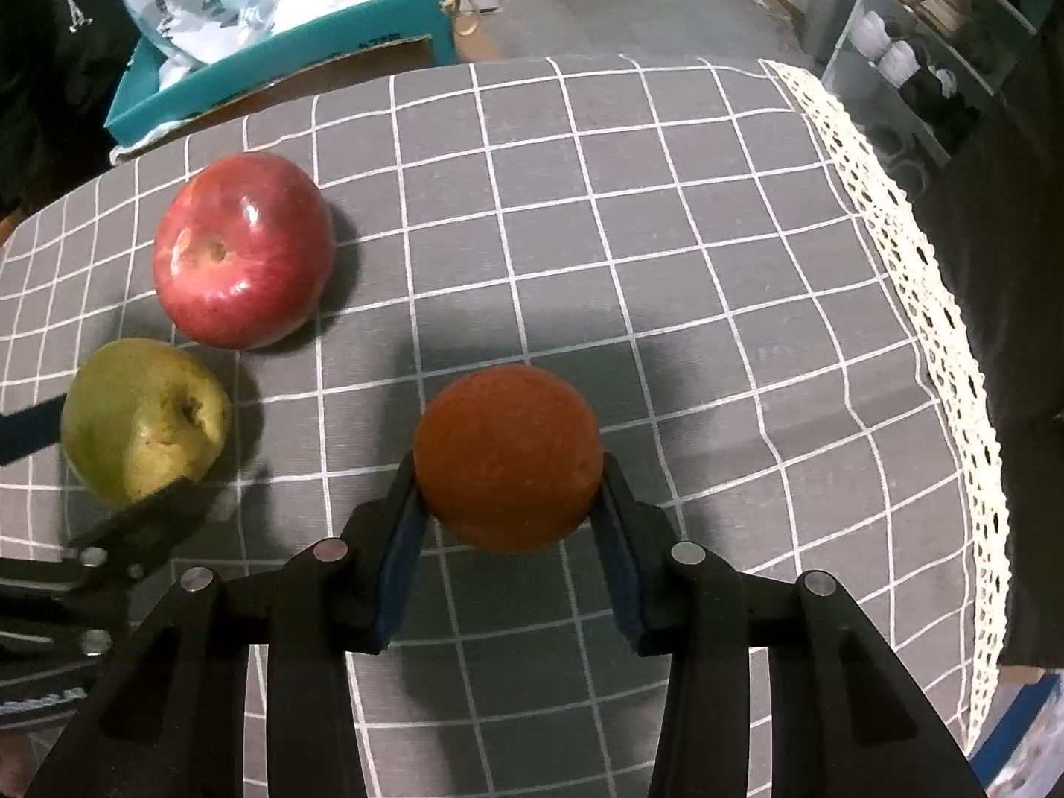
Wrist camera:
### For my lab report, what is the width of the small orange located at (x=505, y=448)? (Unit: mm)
41 mm

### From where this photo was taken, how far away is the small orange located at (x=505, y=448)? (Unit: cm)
9.3 cm

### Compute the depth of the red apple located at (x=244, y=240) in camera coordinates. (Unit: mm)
128 mm

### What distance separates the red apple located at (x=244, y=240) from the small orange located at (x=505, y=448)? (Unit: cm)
10.7 cm

